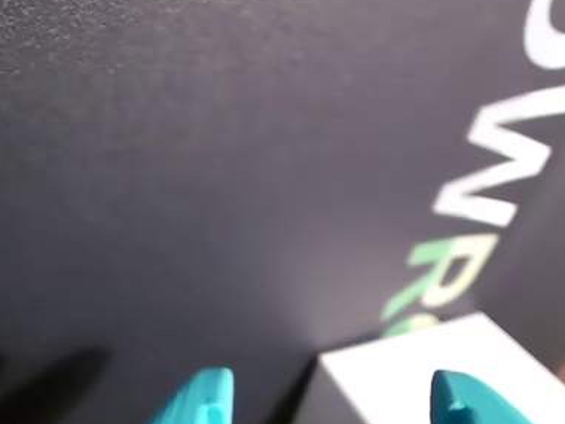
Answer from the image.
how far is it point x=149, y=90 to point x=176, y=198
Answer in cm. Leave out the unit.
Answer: 2.7
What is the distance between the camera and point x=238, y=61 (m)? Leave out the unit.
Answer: 0.117
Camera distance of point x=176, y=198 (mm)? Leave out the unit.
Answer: 123
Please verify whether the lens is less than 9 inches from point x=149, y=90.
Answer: yes
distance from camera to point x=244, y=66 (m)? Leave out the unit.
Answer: 0.119
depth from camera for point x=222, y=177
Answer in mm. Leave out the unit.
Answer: 128
